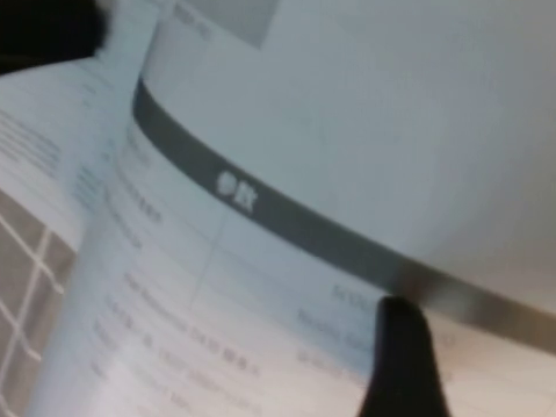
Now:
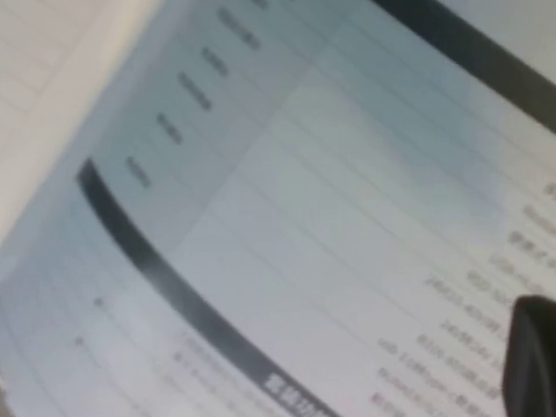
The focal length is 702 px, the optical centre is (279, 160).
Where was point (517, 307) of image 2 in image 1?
on the gripper
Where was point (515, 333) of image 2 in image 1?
on the gripper
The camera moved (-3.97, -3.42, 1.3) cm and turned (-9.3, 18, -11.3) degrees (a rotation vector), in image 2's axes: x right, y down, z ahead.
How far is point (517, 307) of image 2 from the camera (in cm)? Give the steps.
Same point in image 1: it moves with the camera, so can't triangulate
Estimated depth ≈ 11.3 cm
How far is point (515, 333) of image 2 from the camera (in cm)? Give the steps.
Same point in image 1: it moves with the camera, so can't triangulate
Estimated depth ≈ 11.3 cm
